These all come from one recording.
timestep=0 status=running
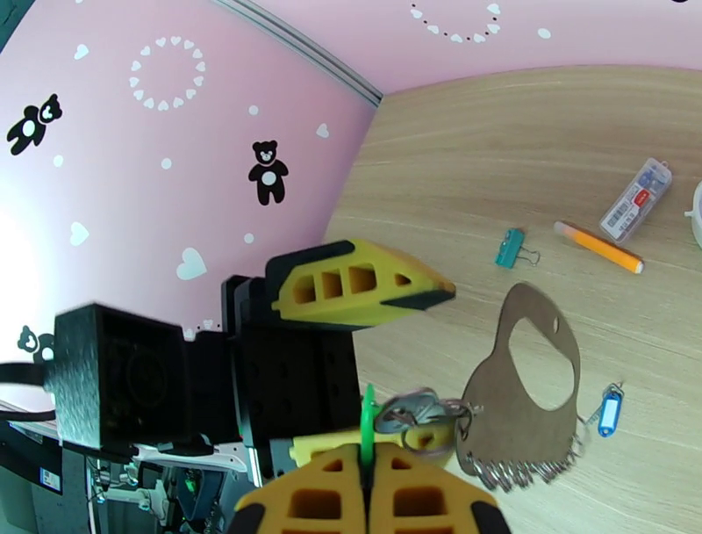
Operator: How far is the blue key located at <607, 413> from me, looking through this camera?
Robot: Approx. 0.30 m
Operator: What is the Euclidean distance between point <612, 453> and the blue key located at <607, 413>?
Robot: Approx. 0.05 m
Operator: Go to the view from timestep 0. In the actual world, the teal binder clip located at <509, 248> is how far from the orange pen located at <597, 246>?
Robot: Approx. 0.13 m
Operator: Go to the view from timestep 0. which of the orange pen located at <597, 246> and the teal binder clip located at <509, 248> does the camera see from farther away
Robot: The teal binder clip
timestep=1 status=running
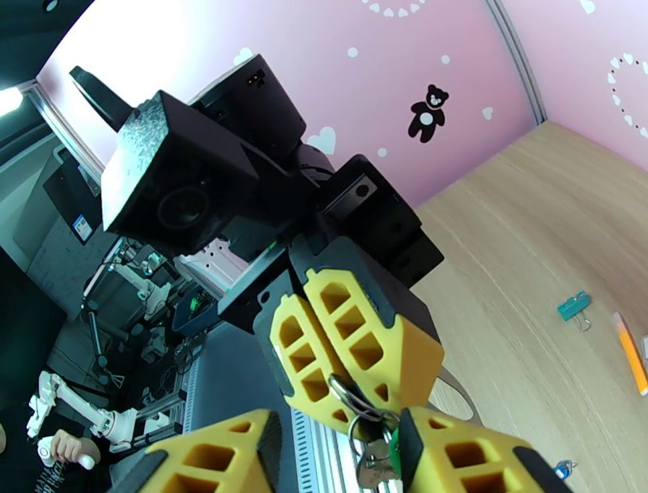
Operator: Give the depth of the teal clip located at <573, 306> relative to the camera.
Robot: Approx. 0.40 m
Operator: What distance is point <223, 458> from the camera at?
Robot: Approx. 0.07 m
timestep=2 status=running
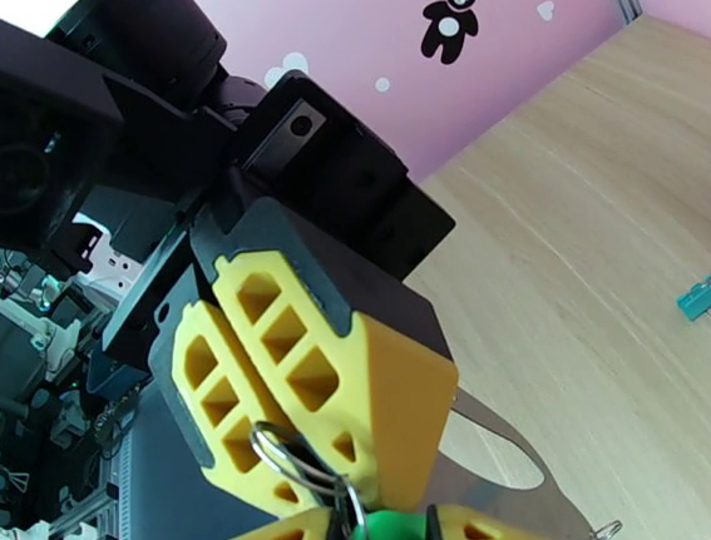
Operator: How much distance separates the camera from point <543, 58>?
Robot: Approx. 0.82 m
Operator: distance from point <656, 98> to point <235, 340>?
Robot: Approx. 0.70 m
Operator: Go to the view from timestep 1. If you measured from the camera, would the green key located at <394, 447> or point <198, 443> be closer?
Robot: Point <198, 443>
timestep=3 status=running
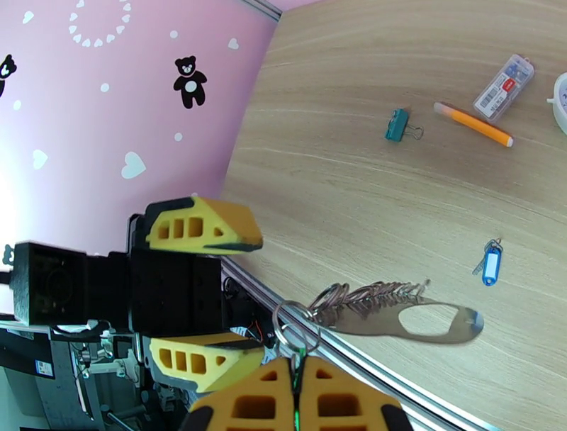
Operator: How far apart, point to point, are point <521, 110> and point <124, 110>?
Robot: Approx. 0.82 m
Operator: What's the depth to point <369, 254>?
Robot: Approx. 0.45 m
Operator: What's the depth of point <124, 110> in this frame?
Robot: Approx. 0.62 m
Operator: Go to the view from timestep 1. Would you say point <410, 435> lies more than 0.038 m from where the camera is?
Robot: Yes
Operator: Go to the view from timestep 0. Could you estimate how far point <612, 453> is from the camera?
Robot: Approx. 0.28 m
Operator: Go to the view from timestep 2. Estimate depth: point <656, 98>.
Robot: Approx. 0.60 m
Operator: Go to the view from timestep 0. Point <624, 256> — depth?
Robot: Approx. 0.34 m
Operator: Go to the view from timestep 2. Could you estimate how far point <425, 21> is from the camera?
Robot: Approx. 0.75 m
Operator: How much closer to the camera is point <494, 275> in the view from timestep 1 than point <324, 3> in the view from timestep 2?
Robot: 0.16 m
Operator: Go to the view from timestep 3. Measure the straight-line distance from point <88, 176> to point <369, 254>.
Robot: Approx. 0.67 m
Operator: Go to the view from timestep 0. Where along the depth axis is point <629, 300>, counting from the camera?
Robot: Approx. 0.33 m
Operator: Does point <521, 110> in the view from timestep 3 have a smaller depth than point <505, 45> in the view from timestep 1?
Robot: Yes
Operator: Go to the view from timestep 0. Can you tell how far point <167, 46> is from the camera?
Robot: Approx. 0.60 m
